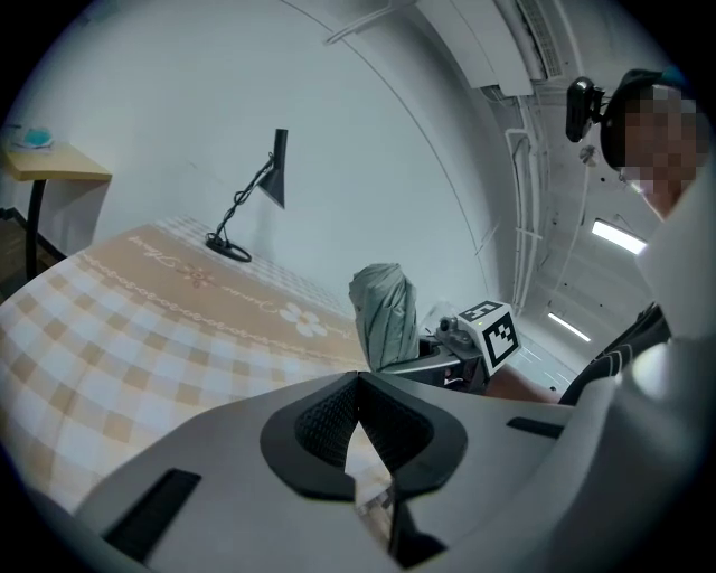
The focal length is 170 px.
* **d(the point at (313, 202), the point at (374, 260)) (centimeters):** 60.2
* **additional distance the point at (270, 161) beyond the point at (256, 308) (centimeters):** 6.5
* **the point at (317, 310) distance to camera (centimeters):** 70.6
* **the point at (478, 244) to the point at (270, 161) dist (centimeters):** 234.9
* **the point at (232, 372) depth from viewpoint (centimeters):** 22.6
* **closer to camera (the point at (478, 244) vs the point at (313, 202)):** point at (313, 202)
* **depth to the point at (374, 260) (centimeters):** 127.0
